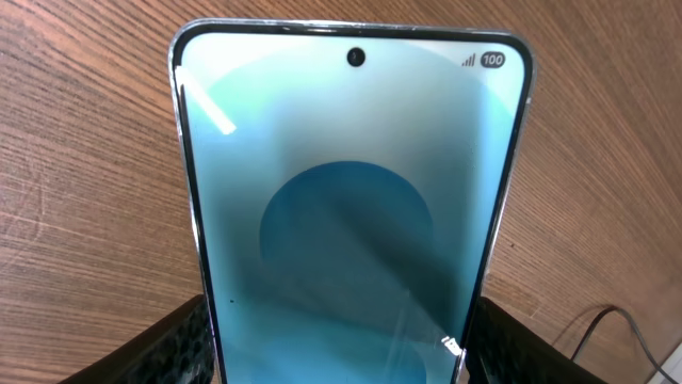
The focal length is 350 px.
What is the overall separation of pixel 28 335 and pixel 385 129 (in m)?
0.171

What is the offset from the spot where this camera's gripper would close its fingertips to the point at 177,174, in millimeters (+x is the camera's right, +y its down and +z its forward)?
(-66, -41, 46)

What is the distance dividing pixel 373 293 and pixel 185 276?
110 millimetres

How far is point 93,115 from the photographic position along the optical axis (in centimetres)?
12.3

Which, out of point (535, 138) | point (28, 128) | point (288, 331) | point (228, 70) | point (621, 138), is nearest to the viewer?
point (228, 70)

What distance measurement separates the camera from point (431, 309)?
85mm

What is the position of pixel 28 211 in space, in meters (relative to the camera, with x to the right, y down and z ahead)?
(-0.116, 0.007, 0.126)

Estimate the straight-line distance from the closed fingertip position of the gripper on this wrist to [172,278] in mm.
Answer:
98

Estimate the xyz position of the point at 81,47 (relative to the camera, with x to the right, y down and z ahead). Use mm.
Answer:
(-88, -49, 116)

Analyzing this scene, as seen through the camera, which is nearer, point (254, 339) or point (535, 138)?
point (254, 339)

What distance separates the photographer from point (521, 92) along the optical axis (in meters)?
0.068

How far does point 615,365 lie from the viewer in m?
0.391

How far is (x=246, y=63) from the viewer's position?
2.70 inches

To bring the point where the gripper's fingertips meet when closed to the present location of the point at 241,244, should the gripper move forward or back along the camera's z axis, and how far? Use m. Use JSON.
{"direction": "back", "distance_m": 0.017}

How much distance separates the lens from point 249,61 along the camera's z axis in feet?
0.225

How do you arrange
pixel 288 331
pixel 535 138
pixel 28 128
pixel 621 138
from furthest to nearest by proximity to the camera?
1. pixel 621 138
2. pixel 535 138
3. pixel 28 128
4. pixel 288 331

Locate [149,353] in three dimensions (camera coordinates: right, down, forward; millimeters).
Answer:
(-35, 30, 63)

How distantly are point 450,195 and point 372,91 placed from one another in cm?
2.8

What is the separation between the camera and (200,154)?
0.229 feet

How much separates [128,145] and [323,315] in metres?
0.101

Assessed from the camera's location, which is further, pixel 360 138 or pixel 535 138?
pixel 535 138

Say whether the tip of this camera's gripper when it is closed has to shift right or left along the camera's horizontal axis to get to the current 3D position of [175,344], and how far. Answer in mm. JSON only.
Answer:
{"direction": "left", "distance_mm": 34}

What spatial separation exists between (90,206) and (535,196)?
0.821ft

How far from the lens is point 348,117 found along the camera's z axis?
0.071 metres

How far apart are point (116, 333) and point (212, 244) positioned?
0.390 feet

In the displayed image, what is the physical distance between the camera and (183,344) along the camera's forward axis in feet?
0.246

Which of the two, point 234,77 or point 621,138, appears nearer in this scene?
point 234,77
